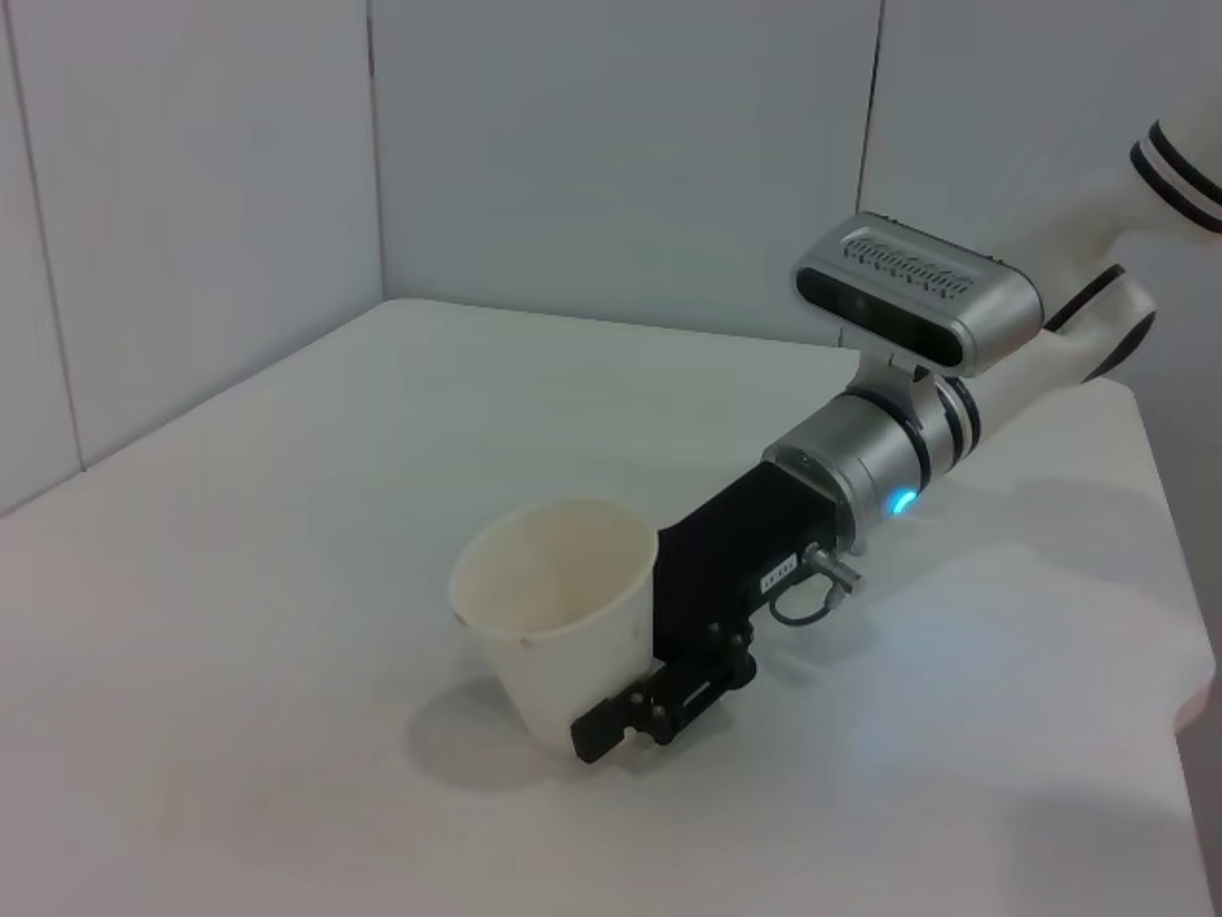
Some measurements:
Range to the paper cup? Use a full sentence.
By my estimate, the paper cup is 0.446 metres from the camera.
How wide must the gripper open to fit around the paper cup? Use a full sentence.
The width across the paper cup works out to 0.069 metres.
